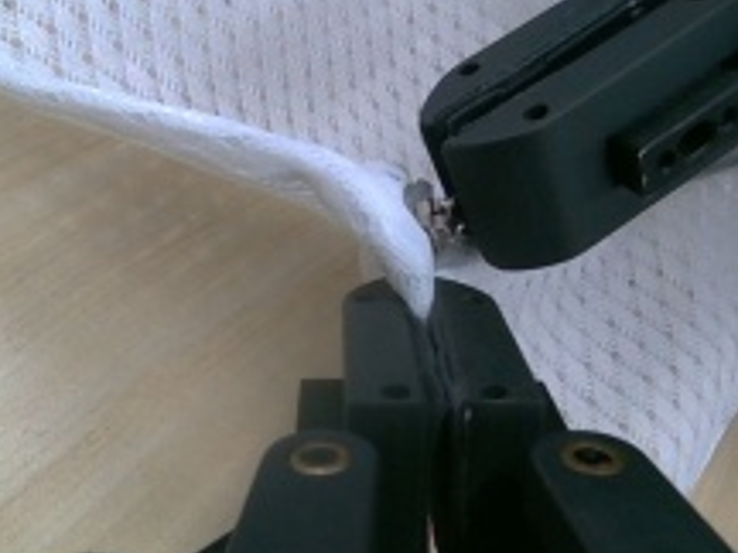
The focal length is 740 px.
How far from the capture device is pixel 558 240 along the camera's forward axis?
0.10 metres

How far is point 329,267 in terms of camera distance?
6.55 inches

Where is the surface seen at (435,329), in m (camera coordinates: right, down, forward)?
(0.008, 0.007, 0.093)

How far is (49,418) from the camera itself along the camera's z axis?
0.12m

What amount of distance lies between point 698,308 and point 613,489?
0.12 meters

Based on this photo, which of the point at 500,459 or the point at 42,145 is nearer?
the point at 500,459

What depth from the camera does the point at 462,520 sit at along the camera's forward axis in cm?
7.7

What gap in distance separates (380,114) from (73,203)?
7.9cm

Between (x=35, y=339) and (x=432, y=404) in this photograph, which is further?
(x=35, y=339)

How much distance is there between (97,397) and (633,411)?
113 millimetres

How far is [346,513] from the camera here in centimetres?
6.2

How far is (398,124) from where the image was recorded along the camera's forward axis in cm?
18.5

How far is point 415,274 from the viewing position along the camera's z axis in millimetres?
93

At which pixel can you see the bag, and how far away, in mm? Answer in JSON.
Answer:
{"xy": [268, 52], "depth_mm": 168}

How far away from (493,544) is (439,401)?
16 mm

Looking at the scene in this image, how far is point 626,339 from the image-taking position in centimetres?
16.5

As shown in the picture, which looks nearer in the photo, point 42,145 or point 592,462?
point 592,462

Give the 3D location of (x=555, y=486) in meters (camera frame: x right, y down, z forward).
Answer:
(0.016, 0.018, 0.065)
